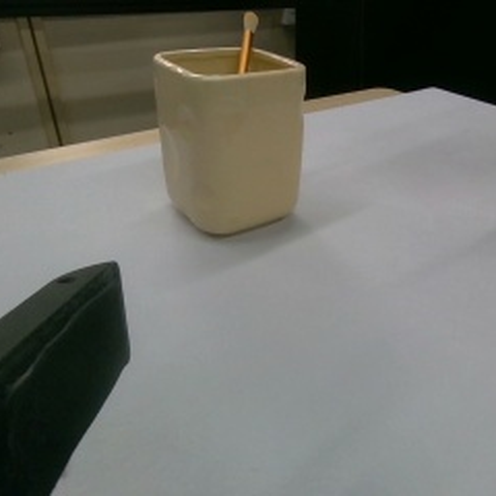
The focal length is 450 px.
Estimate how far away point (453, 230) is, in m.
0.34
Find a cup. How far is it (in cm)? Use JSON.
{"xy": [232, 141], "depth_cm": 27.5}
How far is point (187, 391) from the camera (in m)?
0.21
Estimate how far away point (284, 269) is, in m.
0.29
